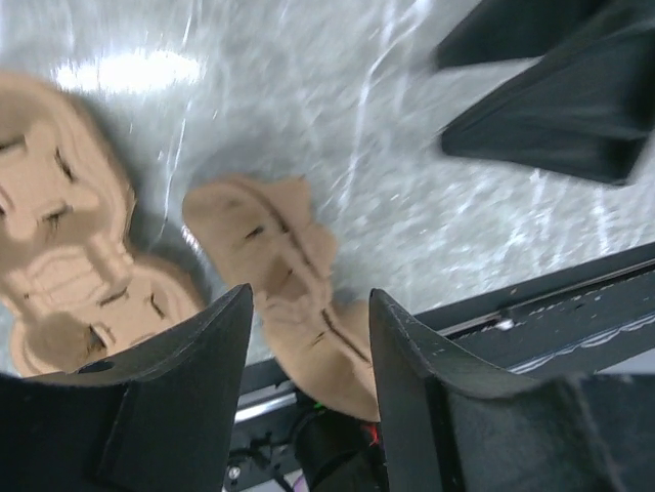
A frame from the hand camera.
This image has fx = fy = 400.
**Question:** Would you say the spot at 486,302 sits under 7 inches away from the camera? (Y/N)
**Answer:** N

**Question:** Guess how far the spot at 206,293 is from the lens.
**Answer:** 12.3 inches

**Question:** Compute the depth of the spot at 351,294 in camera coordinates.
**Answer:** 14.0 inches

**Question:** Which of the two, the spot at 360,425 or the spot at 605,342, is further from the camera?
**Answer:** the spot at 605,342

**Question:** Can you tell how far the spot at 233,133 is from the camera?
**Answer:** 11.3 inches

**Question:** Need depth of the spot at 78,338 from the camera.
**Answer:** 10.3 inches

